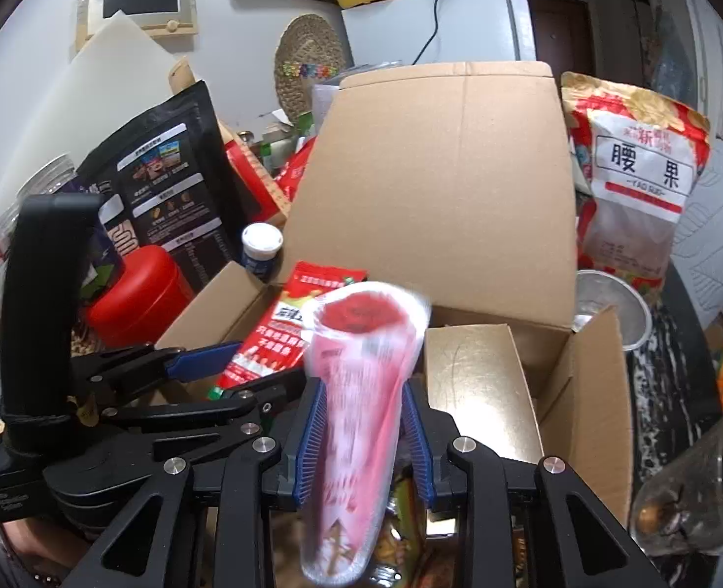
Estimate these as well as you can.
[request] From this vantage point, how far off is point (582, 464) (millimetres)?
[reply] ~92 mm
[request] For point (142, 306) and point (528, 416), how much farther from the camera is the first (millimetres)?
[reply] ~95 mm
[request] How long would a straight line from the blurred pink pouch @ (360, 413) to point (220, 482) be (millimetres)?
[reply] ~66 mm
[request] Given 50 mm, is the blurred pink pouch @ (360, 413) nearer the camera than that?
[reply] no
[request] I'd like the distance from the camera to point (194, 104). (in millimetres)
[reply] ~210 mm
